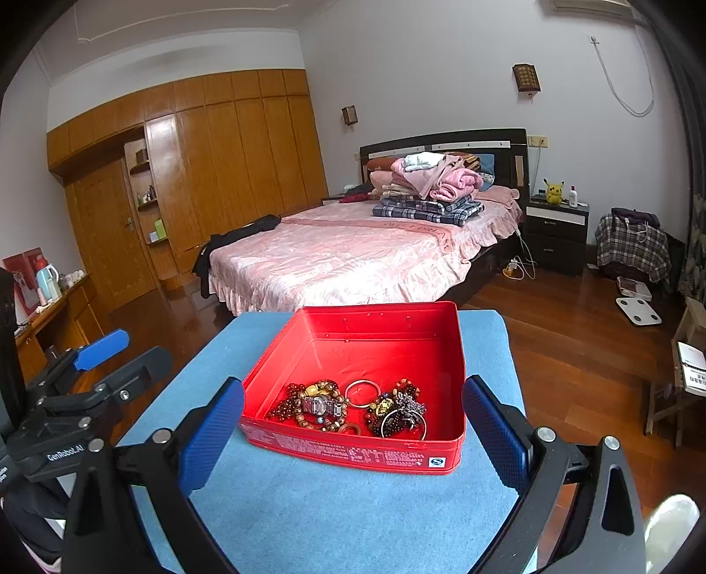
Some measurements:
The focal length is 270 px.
**What distance is the glossy red tin near (441,367) from the camera at?**
around 0.36 m

**Checking: how far is the blue felt-topped table near (354,513) from my camera right now?**
around 0.20 m

**Can you tell if pixel (354,525) is closer to the camera than pixel (192,260)? Answer yes or no.**
yes

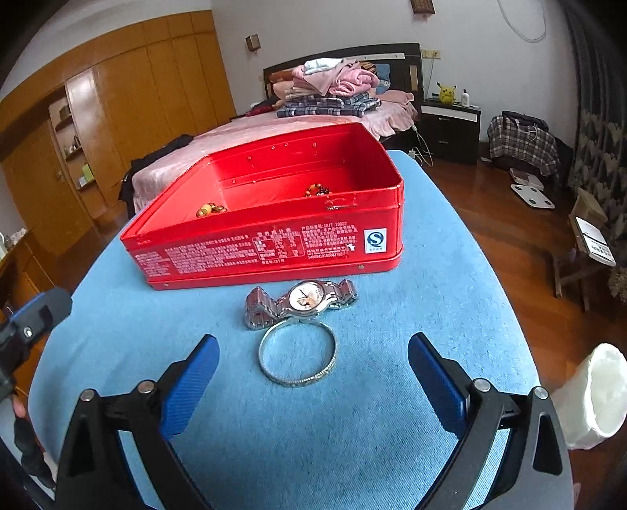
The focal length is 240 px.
**What distance is pixel (438,142) from the camera at?**
around 1.52 m

**Checking: how far is the blue table near (451,255) from my camera right now?**
around 0.18 m

**Can you tell if pixel (239,148) is closer to the camera than the nightstand near (451,125)? Answer yes or no.**
yes

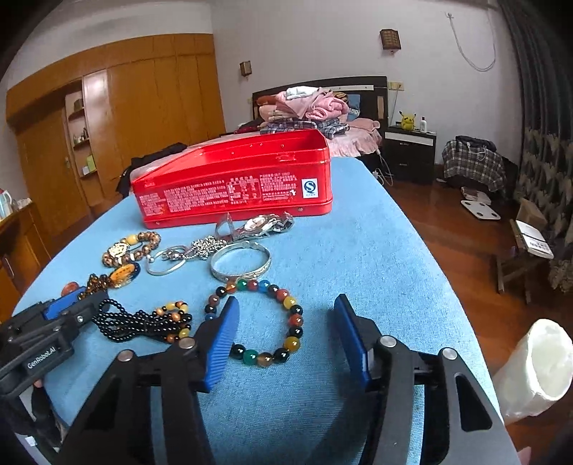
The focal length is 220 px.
**What distance is the watch near (261,223) from the camera at?**
around 0.20 m

**Checking: how far is the open red tin near (233,182) from my camera right now?**
around 0.21 m

**Can you tell if pixel (354,97) is closer to the camera than pixel (101,306)? Answer yes or no.**
no

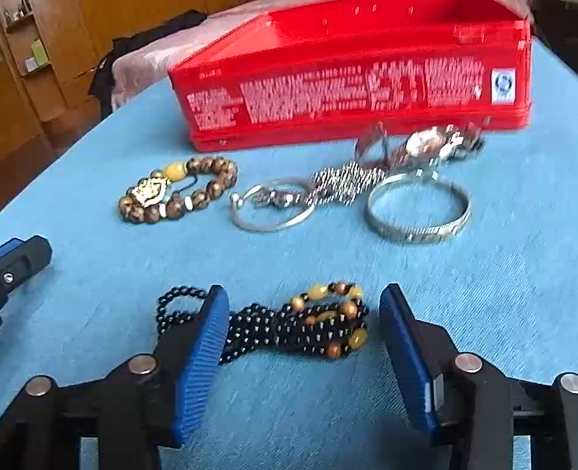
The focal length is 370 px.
**What distance is pixel (559,247) from the camera at?**
around 0.12 m

**Checking: how far is the watch near (431,142) from my camera right now?**
around 0.18 m

**Can you tell if pixel (434,46) is closer to the camera than the open red tin box near (351,77)? Answer yes or no.**
yes

